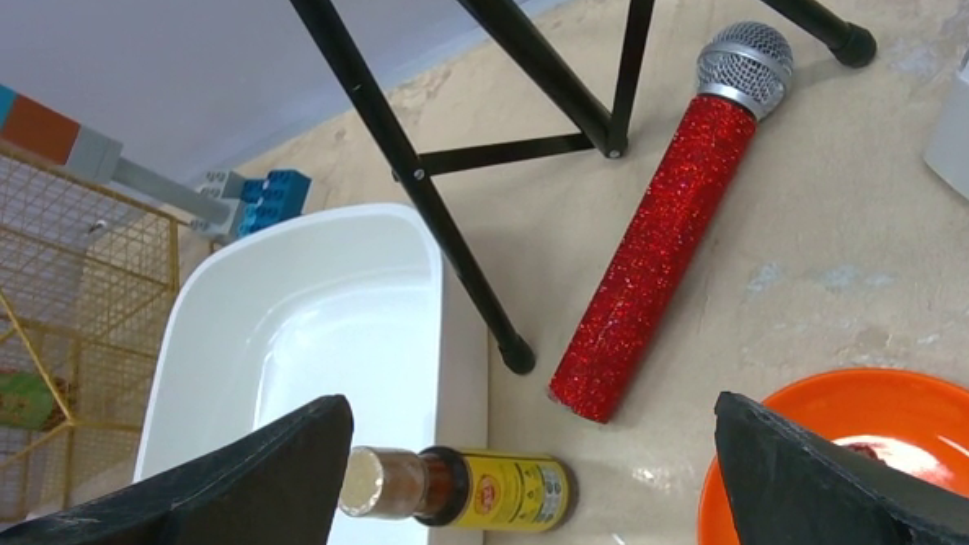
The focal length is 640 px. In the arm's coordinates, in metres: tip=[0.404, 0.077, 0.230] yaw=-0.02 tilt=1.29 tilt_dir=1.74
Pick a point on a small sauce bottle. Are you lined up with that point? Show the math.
Small sauce bottle: pixel (490, 488)
Spot straight below the gripper: (759, 493)
Gap right in the picture ~ -0.100 m
Gap up in the picture ~ 0.000 m
Picture right, in the arm's axes = (cos(yaw), sin(yaw)) = (cos(-0.02), sin(-0.02)) = (1.000, -0.020)
Picture up, in the arm's axes = (-sin(yaw), cos(yaw)) = (0.020, 1.000)
Move = gap right * picture right + gap up * picture up = -0.100 * (1.000, -0.020) + 0.000 * (0.020, 1.000) = (-0.100, 0.002) m
Target = tip + move = (0.404, 0.077) + (-0.100, 0.002) = (0.304, 0.079) m
Length of the move = sqrt((-0.100)**2 + 0.002**2) = 0.100 m
Lined up (within 0.02 m)? 0.100 >= 0.02, so no
